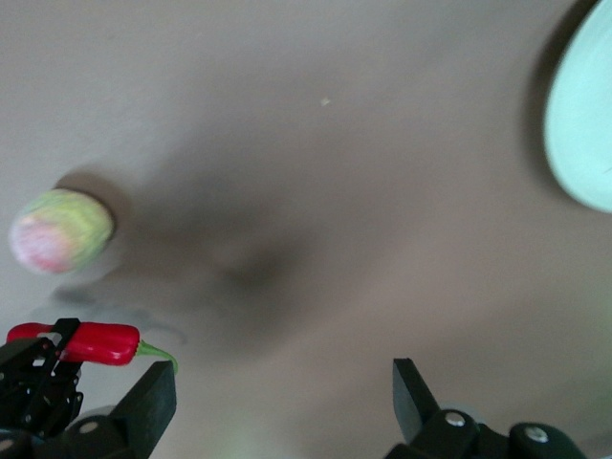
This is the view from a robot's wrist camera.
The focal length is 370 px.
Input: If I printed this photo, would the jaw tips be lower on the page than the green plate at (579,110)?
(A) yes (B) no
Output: A
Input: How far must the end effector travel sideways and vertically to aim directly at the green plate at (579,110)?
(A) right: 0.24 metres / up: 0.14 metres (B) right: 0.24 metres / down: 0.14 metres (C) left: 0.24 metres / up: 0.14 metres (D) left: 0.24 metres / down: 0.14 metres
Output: A
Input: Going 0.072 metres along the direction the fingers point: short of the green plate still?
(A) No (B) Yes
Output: B
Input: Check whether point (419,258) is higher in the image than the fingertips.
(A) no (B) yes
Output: B
